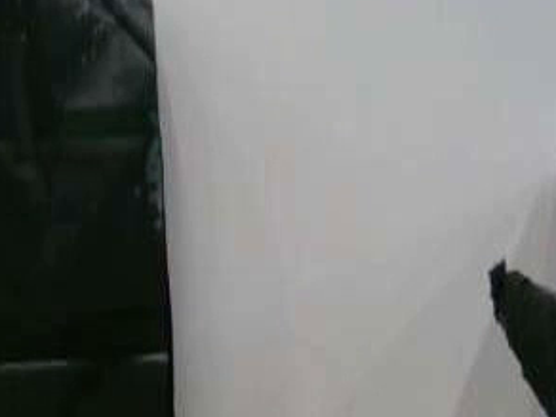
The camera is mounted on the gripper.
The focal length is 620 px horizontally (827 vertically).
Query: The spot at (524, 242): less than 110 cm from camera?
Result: yes
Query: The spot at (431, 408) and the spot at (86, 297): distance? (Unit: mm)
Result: around 334 mm
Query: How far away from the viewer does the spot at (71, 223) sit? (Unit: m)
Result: around 0.465 m
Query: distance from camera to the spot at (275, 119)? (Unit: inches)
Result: around 21.2 in
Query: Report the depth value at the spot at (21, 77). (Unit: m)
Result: around 0.440 m
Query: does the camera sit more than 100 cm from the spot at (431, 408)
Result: no
